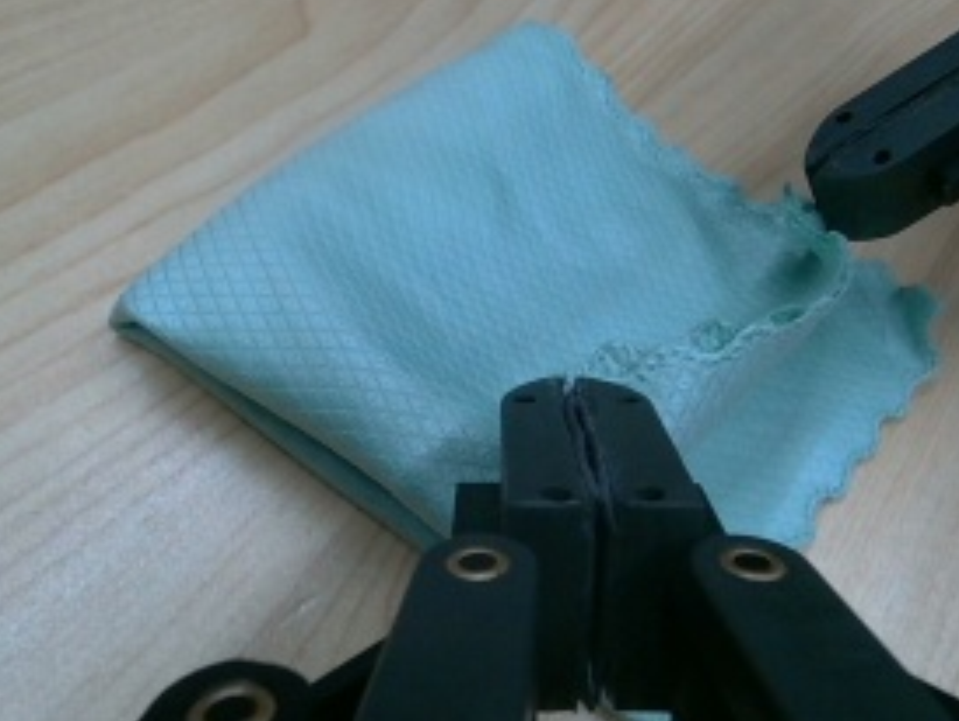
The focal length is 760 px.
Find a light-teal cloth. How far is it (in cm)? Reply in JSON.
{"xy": [491, 246], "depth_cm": 15.6}
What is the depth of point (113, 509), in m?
0.12
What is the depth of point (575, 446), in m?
0.09
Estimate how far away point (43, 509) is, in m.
0.12
